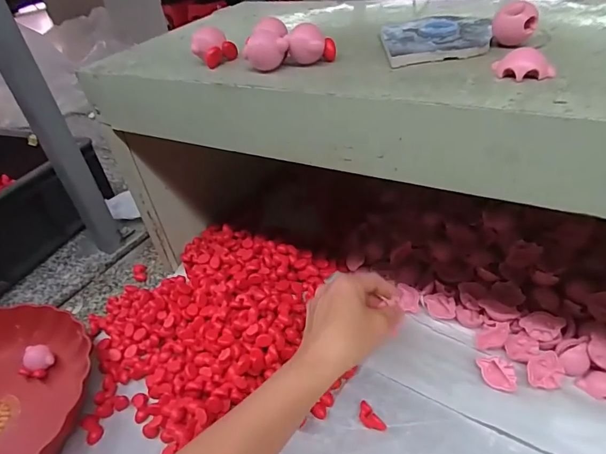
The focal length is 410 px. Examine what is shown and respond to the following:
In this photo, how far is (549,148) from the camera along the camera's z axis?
22.8cm

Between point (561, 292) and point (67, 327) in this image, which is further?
point (67, 327)

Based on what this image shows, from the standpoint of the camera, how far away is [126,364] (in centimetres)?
44.7

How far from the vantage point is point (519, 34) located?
28.9 centimetres

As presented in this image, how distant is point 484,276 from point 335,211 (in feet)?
0.782

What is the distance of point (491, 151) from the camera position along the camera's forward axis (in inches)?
9.67

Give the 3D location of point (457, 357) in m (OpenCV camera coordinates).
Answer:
(0.155, 0.131, 0.411)

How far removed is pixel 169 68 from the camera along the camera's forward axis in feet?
1.196

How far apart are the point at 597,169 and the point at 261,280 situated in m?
0.354

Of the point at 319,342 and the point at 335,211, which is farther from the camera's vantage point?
the point at 335,211

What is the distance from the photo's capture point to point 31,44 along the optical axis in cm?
114.3

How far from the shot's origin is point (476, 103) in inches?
9.42

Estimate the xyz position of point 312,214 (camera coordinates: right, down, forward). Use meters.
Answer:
(0.014, -0.019, 0.618)

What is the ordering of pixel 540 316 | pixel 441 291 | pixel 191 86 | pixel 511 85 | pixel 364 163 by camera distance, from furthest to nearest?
1. pixel 441 291
2. pixel 540 316
3. pixel 191 86
4. pixel 364 163
5. pixel 511 85

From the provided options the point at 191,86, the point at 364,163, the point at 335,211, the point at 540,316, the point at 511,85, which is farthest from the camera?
the point at 335,211

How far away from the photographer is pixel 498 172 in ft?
0.819

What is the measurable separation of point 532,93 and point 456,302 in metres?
0.264

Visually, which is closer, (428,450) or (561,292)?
(428,450)

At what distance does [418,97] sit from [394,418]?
291 millimetres

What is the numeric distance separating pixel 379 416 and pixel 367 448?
0.031m

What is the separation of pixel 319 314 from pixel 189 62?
250mm

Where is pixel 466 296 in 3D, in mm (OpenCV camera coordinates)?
(176, 75, 441)

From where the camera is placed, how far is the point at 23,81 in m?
0.472
